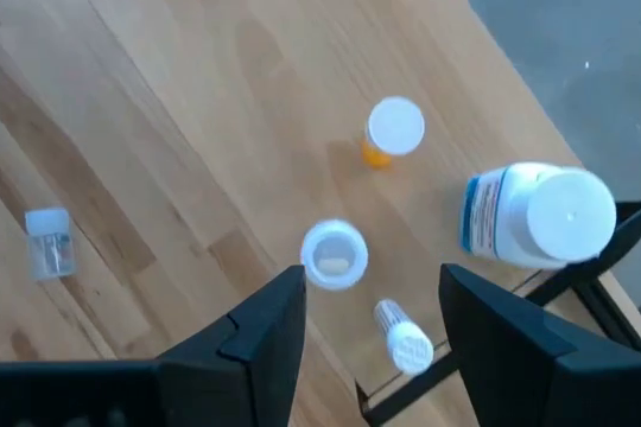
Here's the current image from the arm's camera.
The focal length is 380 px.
Sorting detections by x descending, would the white bottle near (x=539, y=211) come before or after an object sitting exactly at the image centre? -> before
If a caption for this image read 'the small bottle near (x=48, y=223) is on the right, the white bottle near (x=539, y=211) is on the left', would the caption contain an error? -> yes
Would it be wrong to say the gripper is to the right of the small bottle near (x=48, y=223) in the wrist camera image? -> no
